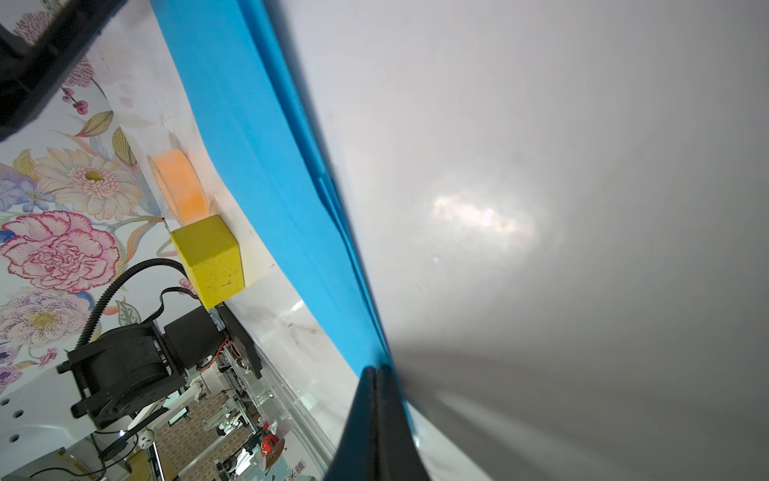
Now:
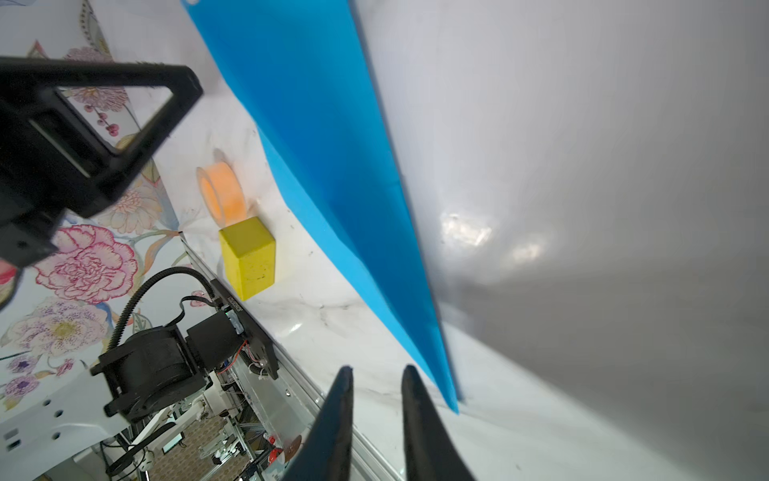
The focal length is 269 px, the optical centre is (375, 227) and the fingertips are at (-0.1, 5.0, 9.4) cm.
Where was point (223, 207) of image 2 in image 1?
[179, 202]
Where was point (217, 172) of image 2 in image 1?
[169, 162]
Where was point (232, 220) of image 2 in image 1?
[191, 218]
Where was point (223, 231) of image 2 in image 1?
[177, 232]
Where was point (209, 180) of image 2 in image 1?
[159, 172]
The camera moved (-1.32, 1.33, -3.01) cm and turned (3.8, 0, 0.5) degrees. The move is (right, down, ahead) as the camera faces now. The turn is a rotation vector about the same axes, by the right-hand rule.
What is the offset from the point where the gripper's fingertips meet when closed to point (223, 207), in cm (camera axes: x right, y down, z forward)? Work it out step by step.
Same point in image 1: (179, 202)
Lens distortion: small
With the camera's turn undone = (179, 202) rotated by (-3.8, 0, -0.5) degrees = (180, 222)
Shift in x = 180 − 223 = -43 px
Pixels from centre = 180 − 375 = -195 px
Depth = (focal length × move right − pixels from centre × move ahead) ÷ shift = (269 × (-1.32) − (-195) × (-3.01)) ÷ (-43) = (-355.08 − 586.95) ÷ (-43) = -942.03 ÷ (-43) = 21.9 cm
Right of the camera = (x − centre x) × depth ÷ focal length = (223 − 375) × 21.9 ÷ 269 = -12.4 cm
Down from the camera = (y − centre y) × depth ÷ focal length = (207 − 227) × 21.9 ÷ 269 = -1.6 cm
From the fingertips = (right, down, depth) − fingertips = (-12.4, -1.6, 21.9) − (-0.1, 5.0, 9.4) = (-12.3, -6.6, 12.5) cm
Between the fingers? no
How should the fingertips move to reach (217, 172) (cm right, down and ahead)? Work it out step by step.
Same point in image 1: (169, 162)
Lens distortion: small
With the camera's turn undone = (169, 162) rotated by (-3.8, 0, -0.5) degrees = (171, 182)
Shift in x = 171 − 217 = -46 px
Pixels from centre = 171 − 375 = -204 px
Depth = (focal length × move right − pixels from centre × move ahead) ÷ shift = (269 × (-1.32) − (-204) × (-3.01)) ÷ (-46) = (-355.08 − 614.04) ÷ (-46) = -969.12 ÷ (-46) = 21.1 cm
Right of the camera ≈ -12.4 cm
Down from the camera ≈ -4.0 cm
From the fingertips = (right, down, depth) − fingertips = (-12.4, -4.0, 21.1) − (-0.1, 5.0, 9.4) = (-12.3, -9.0, 11.7) cm
Between the fingers? no
